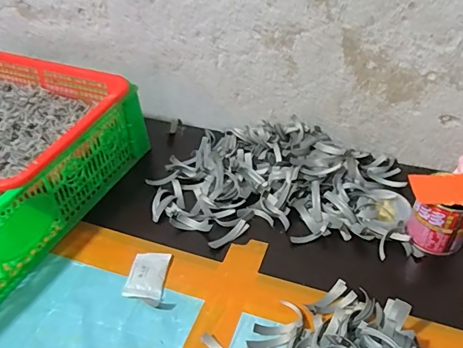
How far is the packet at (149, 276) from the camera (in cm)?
46.9
